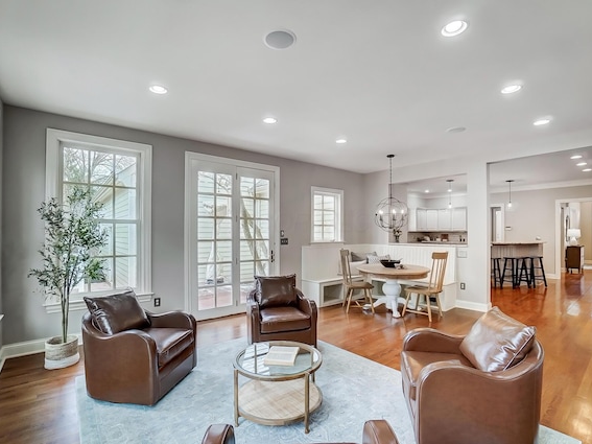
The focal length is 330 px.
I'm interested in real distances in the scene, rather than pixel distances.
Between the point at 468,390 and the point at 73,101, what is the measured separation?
4.19 m

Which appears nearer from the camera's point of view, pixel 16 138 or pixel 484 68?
pixel 484 68

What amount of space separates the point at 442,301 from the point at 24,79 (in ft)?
19.4

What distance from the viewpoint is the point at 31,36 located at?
2272mm

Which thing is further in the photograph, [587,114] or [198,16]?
[587,114]

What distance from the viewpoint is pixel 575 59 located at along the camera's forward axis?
2430 mm

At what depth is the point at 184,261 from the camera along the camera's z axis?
15.0ft

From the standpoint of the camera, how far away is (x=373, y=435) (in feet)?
4.03

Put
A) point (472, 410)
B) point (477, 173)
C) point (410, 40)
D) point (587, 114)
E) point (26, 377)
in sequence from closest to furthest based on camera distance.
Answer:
1. point (472, 410)
2. point (410, 40)
3. point (26, 377)
4. point (587, 114)
5. point (477, 173)

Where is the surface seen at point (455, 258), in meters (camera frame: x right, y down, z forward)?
(2.79, 0.64, 5.62)

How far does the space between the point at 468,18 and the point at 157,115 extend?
3.18 metres

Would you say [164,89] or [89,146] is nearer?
[164,89]

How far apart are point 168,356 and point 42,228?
2.27 m

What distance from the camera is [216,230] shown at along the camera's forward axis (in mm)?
4933

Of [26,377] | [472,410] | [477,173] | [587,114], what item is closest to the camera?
[472,410]

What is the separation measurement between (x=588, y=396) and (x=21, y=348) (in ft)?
17.5

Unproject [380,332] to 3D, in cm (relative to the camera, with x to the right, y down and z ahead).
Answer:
(110, 143, 419)

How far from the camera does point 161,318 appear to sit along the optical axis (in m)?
3.10

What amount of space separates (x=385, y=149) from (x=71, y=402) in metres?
4.85

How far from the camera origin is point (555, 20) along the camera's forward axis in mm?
2001

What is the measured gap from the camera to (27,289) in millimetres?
3558

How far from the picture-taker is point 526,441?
171cm

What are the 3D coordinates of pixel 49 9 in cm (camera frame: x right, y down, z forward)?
(-149, -128, 200)
